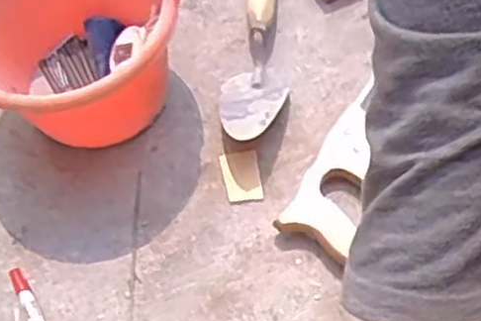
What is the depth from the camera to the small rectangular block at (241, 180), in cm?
79.1
